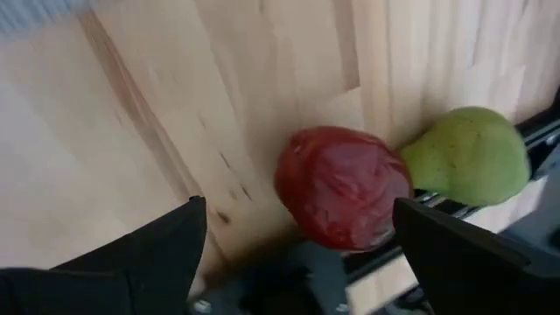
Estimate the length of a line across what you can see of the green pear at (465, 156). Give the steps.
Actual size ≈ 7.9 cm
Endpoints: (446, 113), (487, 205)
Size in the image = √((487 − 446)² + (205 − 113)²) = 101 px
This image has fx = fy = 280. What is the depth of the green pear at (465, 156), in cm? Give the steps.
Distance from the camera = focal length × actual size / size in the image = 280 × 7.9 / 101 = 21.9 cm
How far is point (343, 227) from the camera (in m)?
0.162
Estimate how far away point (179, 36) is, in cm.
14.8
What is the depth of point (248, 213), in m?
0.217
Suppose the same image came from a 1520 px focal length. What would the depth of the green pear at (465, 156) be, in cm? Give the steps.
Distance from the camera = focal length × actual size / size in the image = 1520 × 7.9 / 101 = 118.9 cm
